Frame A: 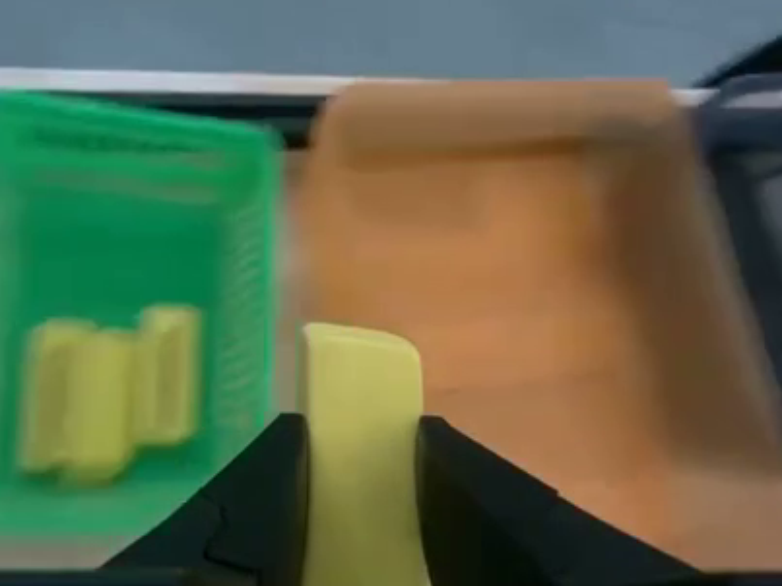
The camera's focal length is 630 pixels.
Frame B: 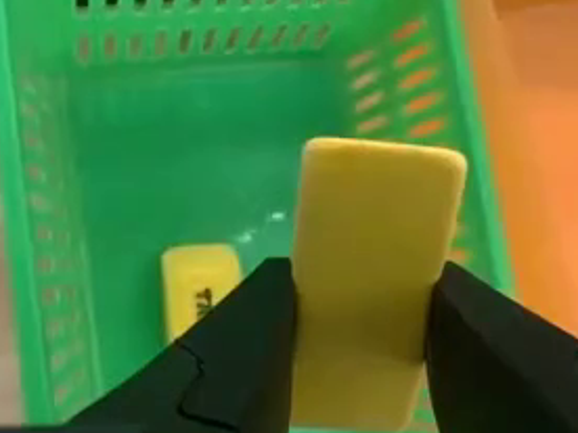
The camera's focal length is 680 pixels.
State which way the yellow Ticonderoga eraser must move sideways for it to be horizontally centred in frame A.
right
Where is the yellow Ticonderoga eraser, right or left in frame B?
right
